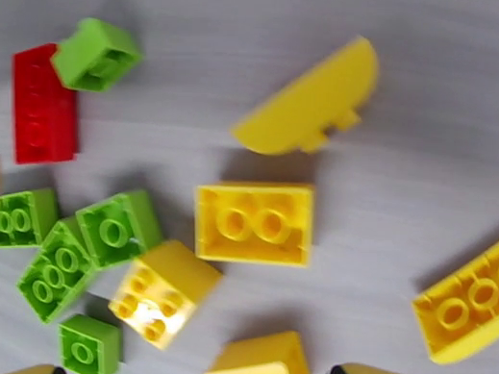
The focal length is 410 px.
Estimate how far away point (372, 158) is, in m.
0.166
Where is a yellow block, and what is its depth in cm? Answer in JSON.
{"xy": [323, 98], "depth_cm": 14.1}
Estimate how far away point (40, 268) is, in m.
0.223
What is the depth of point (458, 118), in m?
0.149
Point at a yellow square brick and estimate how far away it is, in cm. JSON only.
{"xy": [165, 283], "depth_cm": 16.6}
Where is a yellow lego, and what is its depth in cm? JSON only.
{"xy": [473, 307], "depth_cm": 13.4}
